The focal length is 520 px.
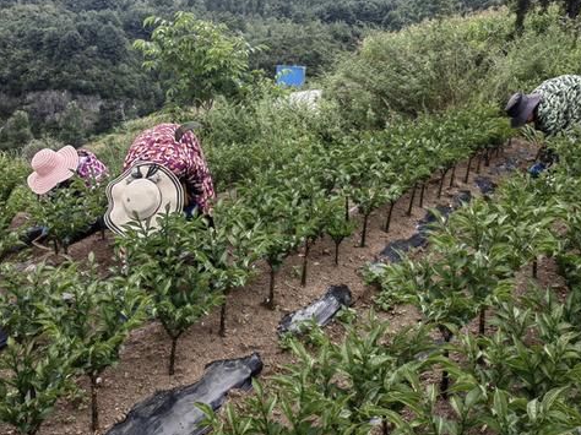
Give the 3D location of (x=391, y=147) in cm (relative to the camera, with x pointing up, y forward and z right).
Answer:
(67, 491, 96)

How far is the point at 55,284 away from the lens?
2670mm

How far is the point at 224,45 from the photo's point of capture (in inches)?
293

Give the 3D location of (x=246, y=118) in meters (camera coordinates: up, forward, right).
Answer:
(1.41, 7.26, -0.62)

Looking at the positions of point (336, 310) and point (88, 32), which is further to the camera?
point (88, 32)

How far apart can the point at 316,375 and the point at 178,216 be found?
55.5 inches

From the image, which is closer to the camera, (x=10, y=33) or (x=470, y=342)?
(x=470, y=342)

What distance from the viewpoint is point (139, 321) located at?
2450 mm

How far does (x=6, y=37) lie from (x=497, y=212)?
51.7 metres

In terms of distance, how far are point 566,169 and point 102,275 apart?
385 cm

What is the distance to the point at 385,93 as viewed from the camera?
7.64m

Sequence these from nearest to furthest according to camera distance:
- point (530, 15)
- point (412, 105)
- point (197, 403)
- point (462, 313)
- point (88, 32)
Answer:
point (197, 403) → point (462, 313) → point (412, 105) → point (530, 15) → point (88, 32)

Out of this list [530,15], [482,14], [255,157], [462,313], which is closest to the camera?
[462,313]

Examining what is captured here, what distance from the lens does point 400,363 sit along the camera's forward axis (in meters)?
2.26

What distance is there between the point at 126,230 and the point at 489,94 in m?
6.04

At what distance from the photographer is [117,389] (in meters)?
2.86

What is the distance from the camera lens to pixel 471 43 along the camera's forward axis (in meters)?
8.75

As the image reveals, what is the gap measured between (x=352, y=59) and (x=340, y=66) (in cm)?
29

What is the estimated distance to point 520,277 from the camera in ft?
12.5

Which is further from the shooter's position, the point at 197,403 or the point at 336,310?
the point at 336,310

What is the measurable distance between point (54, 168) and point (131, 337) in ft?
6.65

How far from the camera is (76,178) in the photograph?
4.24m

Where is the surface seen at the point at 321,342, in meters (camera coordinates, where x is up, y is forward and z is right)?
(-0.53, 2.24, 0.13)
